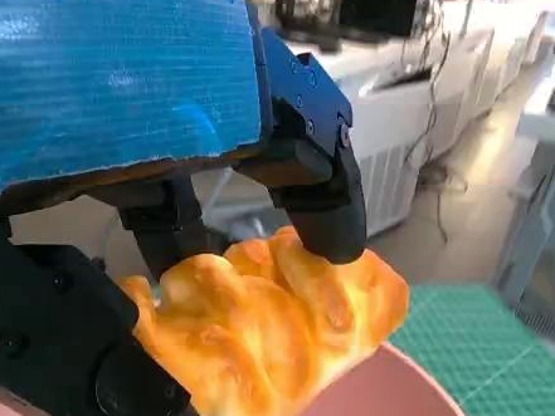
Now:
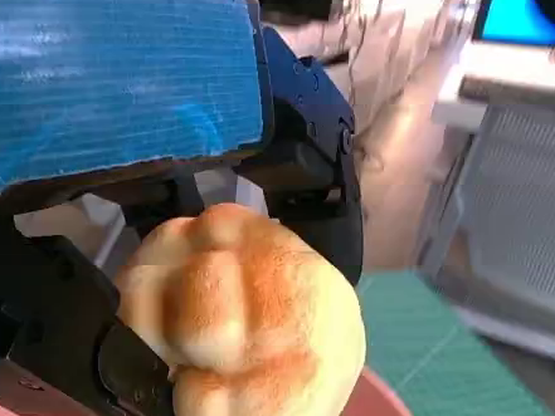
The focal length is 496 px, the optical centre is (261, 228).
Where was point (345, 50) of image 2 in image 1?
[427, 67]
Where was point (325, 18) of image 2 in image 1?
[406, 34]
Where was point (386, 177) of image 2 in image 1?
[469, 200]
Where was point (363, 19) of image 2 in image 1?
[446, 35]
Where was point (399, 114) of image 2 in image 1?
[485, 135]
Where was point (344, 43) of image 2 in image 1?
[425, 60]
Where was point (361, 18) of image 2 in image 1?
[445, 34]
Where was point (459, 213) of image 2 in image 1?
[546, 234]
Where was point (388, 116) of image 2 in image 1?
[473, 136]
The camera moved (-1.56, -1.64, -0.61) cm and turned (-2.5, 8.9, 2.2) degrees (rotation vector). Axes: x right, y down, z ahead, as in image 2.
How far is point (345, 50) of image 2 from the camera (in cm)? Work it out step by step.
Match in image 1: (427, 67)
Lens distortion: small
Corrected for the turn = (427, 67) rotated by (2.5, -8.9, -2.2) degrees = (340, 45)
Shift in x = 340 - 345 = -5 px, too small to triangulate
Depth by eye ~ 183.5 cm
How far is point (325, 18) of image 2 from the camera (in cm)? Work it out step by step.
Match in image 1: (406, 34)
Lens distortion: small
Corrected for the turn = (406, 34) rotated by (2.5, -8.9, -2.2) degrees = (319, 11)
Shift in y = 11 - 18 = -7 px, too small to triangulate
Depth by eye ~ 160.0 cm
